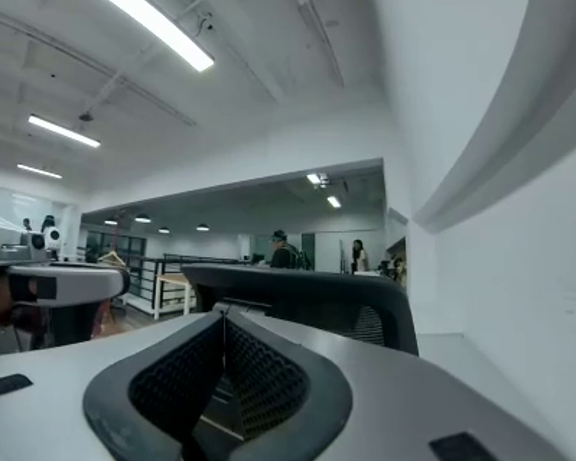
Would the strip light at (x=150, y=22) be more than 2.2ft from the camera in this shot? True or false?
true

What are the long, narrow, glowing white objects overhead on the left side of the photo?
They are strip lights on the ceiling.

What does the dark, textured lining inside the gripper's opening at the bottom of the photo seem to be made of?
It seems to be made of black rubber or plastic.

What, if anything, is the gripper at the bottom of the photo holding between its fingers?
Nothing that can be seen

